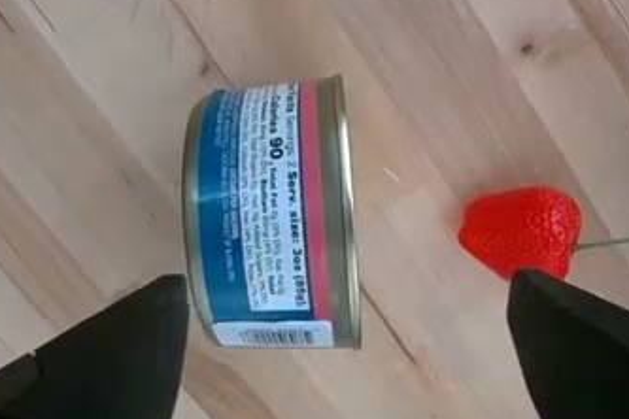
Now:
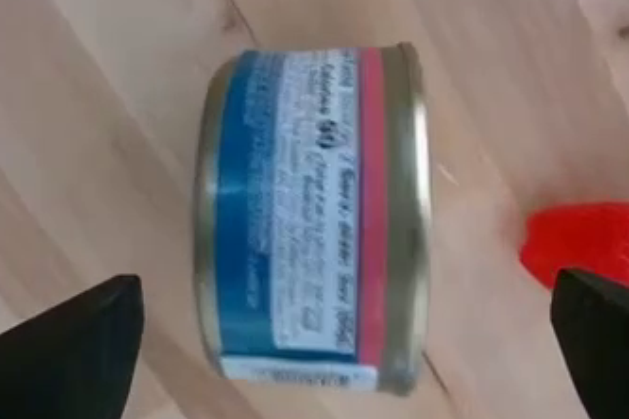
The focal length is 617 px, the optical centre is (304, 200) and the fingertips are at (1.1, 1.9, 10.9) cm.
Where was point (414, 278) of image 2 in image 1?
[347, 245]
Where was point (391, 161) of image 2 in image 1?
[324, 163]
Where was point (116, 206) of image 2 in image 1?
[123, 225]
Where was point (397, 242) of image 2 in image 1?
[332, 221]
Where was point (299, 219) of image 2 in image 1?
[259, 211]
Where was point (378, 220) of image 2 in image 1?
[316, 207]
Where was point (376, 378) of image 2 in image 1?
[332, 330]
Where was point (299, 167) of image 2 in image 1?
[257, 173]
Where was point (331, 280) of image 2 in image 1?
[288, 254]
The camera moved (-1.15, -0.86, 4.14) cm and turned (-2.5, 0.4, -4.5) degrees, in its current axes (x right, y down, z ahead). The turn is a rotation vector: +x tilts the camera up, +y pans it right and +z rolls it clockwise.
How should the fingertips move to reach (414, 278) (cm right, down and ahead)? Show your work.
In image 1: (347, 245)
Lens distortion: small
Without the rotation = (347, 245) rotated by (2.5, -0.4, 4.5) degrees = (340, 221)
Shift in x = 340 - 414 = -74 px
Pixels from centre = 340 - 304 = 36 px
Depth = (focal length * move right - pixels from centre * move ahead) / shift = (617 * (-1.15) - 36 * 4.14) / (-74) = (-709.55 - 149.04) / (-74) = -858.59 / (-74) = 11.6 cm
Right of the camera = (x - centre x) * depth / focal length = (414 - 304) * 11.6 / 617 = 2.1 cm
Down from the camera = (y - centre y) * depth / focal length = (278 - 200) * 11.6 / 617 = 1.5 cm
Offset = (right, down, depth) - fingertips = (2.1, 1.5, 11.6) - (1.1, 1.9, 10.9) = (1.0, -0.4, 0.7) cm
If I closed now, would that point be between the fingertips? maybe
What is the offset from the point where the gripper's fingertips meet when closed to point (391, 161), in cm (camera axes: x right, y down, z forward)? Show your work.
In image 1: (324, 163)
Lens distortion: small
Without the rotation = (324, 163) rotated by (2.5, -0.4, 4.5) degrees = (324, 137)
Shift in x = 324 - 391 = -67 px
Pixels from centre = 324 - 304 = 20 px
Depth = (focal length * move right - pixels from centre * move ahead) / shift = (617 * (-1.15) - 20 * 4.14) / (-67) = (-709.55 - 82.8) / (-67) = -792.35 / (-67) = 11.8 cm
Right of the camera = (x - centre x) * depth / focal length = (391 - 304) * 11.8 / 617 = 1.7 cm
Down from the camera = (y - centre y) * depth / focal length = (161 - 200) * 11.8 / 617 = -0.7 cm
Offset = (right, down, depth) - fingertips = (1.7, -0.7, 11.8) - (1.1, 1.9, 10.9) = (0.6, -2.6, 0.9) cm
If I closed now, would that point be between the fingertips? no
